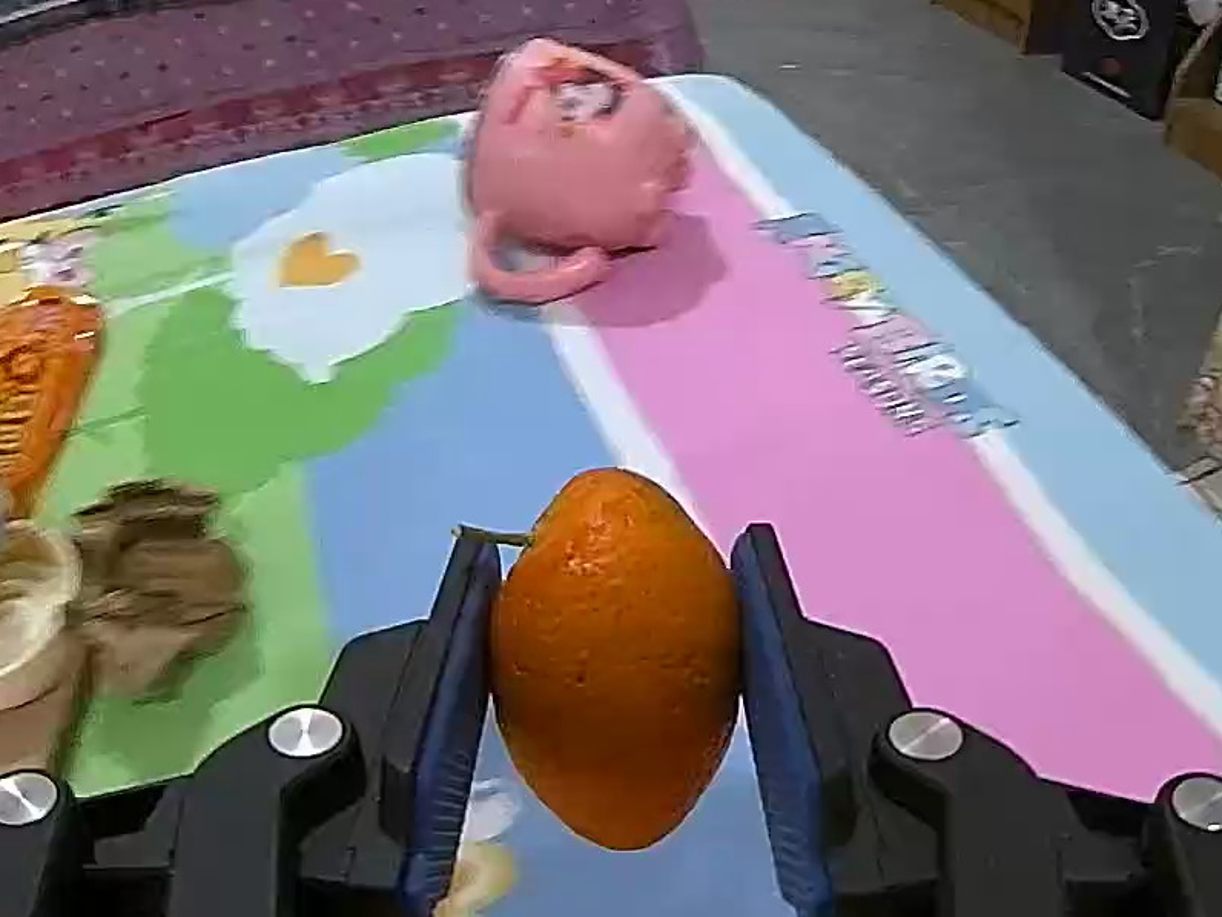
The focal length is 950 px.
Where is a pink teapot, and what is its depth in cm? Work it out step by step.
Position in the image: (573, 160)
Endpoints: (517, 303), (613, 63)
Size in pixels = √((613 - 517)² + (303 - 63)²) = 258 px
Real size ≈ 9.8 cm
Distance from the camera = focal length × real size / size in pixels = 950 × 9.8 / 258 = 36.1 cm
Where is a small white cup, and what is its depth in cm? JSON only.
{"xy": [3, 638], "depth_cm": 21.7}
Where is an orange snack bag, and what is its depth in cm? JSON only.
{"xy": [13, 377], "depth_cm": 31.0}
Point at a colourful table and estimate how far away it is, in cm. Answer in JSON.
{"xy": [855, 423], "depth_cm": 29.7}
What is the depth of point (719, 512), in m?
0.271
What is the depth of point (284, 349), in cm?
33.8
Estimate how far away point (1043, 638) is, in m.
0.229
